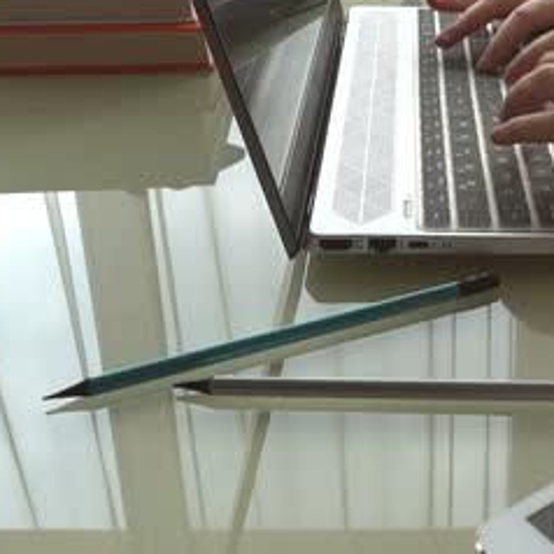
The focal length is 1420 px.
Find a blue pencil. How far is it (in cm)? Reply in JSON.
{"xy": [292, 334], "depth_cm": 55.8}
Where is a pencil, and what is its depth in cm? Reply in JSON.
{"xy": [438, 387], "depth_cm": 53.4}
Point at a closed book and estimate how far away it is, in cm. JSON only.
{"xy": [26, 47], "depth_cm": 79.3}
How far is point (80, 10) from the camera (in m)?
0.79
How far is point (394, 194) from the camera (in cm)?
62.4
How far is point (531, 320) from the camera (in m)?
0.58
